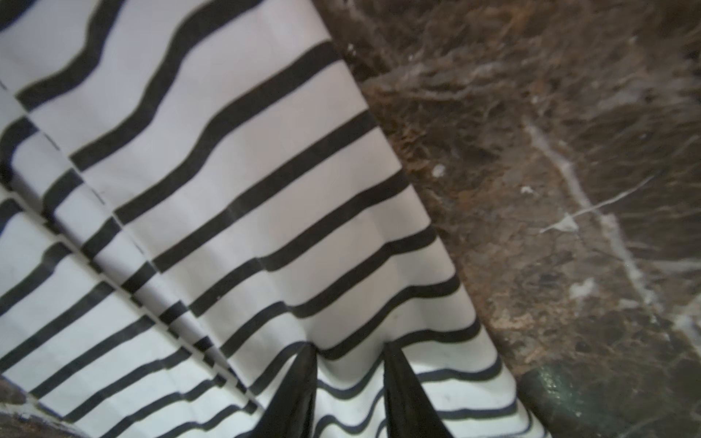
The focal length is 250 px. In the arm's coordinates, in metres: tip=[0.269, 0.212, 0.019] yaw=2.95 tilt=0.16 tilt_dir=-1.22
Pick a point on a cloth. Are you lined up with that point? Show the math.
Cloth: pixel (215, 224)
Where the gripper would land: (351, 357)
Error right in the image ≈ -0.046 m
Error up in the image ≈ 0.050 m
Image right, in the arm's axes = (cos(yaw), sin(yaw)) = (cos(2.95), sin(2.95)) = (-0.982, 0.190)
Image up, in the arm's axes = (-sin(yaw), cos(yaw)) = (-0.190, -0.982)
Move = error right × image right + error up × image up = -0.046 × (-0.982, 0.190) + 0.050 × (-0.190, -0.982) = (0.036, -0.058) m
Target = tip + move = (0.269, 0.212) + (0.036, -0.058) = (0.305, 0.154) m
Distance to move = √(0.036² + (-0.058)²) = 0.068 m
Lined up (within 0.02 m)? 0.068 ≥ 0.02, so no
